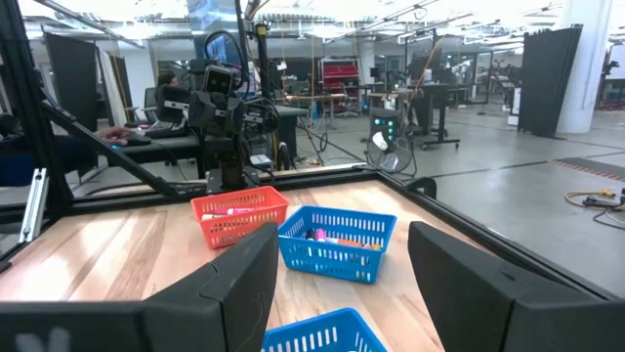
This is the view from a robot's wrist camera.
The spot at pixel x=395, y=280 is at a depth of 41.2 cm.
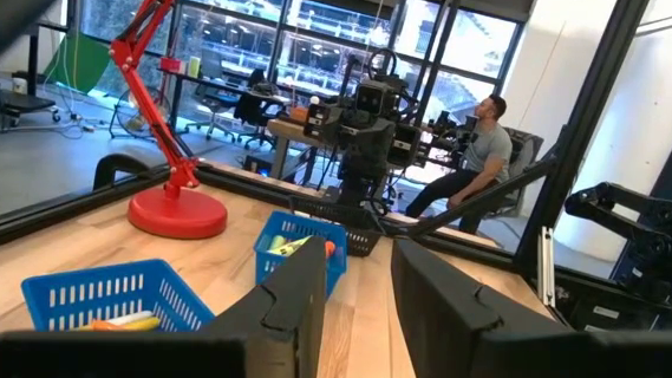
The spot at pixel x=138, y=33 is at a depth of 58.2 cm.
